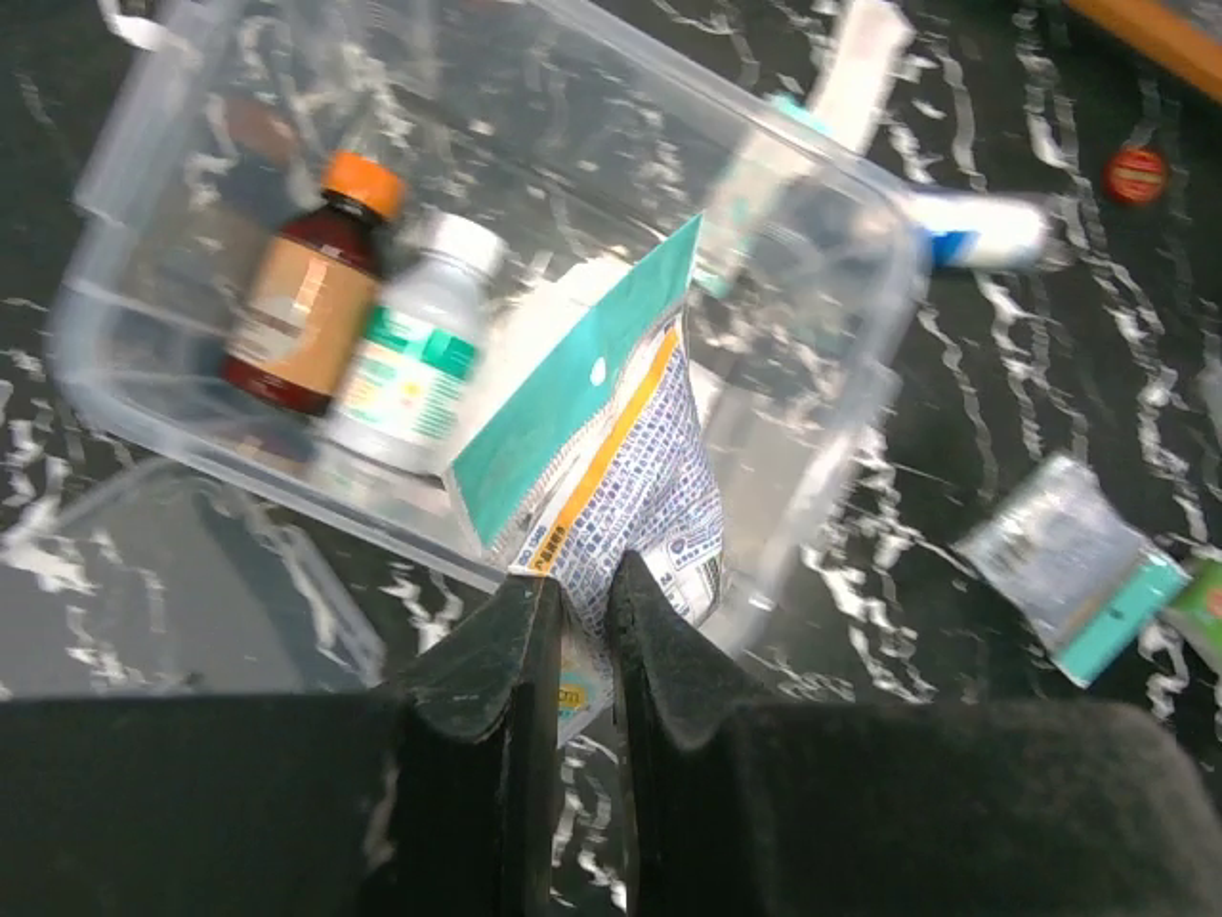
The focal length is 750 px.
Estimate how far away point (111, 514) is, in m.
0.313
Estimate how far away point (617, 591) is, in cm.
11.6
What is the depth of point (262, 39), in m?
0.308
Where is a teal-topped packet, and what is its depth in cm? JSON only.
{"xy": [1089, 581], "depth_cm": 37.2}
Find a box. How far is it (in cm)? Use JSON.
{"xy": [537, 119], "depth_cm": 32.6}
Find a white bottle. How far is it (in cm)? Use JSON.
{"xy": [396, 405], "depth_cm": 28.1}
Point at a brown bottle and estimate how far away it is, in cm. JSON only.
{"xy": [291, 344], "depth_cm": 27.5}
